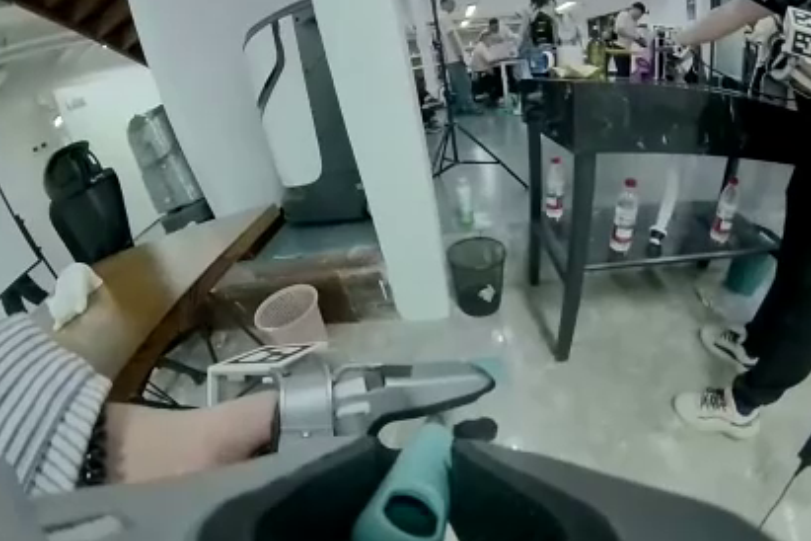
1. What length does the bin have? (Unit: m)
0.335 m
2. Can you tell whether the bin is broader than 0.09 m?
yep
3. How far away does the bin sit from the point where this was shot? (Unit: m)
1.127 m
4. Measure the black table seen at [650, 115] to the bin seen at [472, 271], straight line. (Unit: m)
0.766 m
